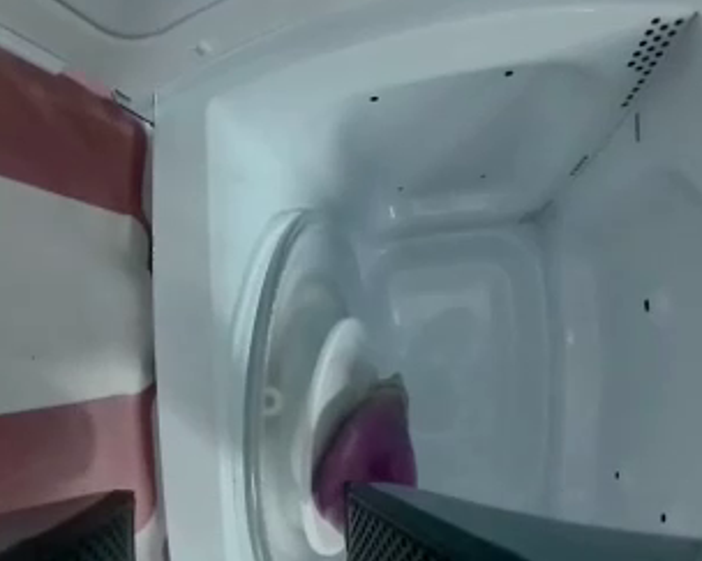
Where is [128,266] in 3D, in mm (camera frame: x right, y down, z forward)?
(-88, -7, 121)

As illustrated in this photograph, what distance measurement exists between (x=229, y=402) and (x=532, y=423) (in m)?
0.308

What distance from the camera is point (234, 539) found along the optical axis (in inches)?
3.99

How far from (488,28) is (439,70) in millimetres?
23

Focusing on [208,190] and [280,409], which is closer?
[208,190]

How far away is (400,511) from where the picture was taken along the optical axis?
0.075 metres

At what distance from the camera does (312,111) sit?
0.146 meters

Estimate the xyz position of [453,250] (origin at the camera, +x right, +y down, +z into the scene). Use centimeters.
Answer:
(9.9, -2.9, 34.8)

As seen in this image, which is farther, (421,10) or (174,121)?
(174,121)

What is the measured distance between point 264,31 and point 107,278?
10.5 cm

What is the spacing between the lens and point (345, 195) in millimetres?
255

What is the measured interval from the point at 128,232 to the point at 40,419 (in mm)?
82

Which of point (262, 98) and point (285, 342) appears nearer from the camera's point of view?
point (262, 98)

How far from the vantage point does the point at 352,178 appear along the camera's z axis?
24.2cm

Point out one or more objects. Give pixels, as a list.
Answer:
- plate (338, 407)

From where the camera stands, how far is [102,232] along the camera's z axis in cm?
11.1

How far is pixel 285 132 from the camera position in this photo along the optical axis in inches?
6.07

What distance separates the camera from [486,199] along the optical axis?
30.4 cm
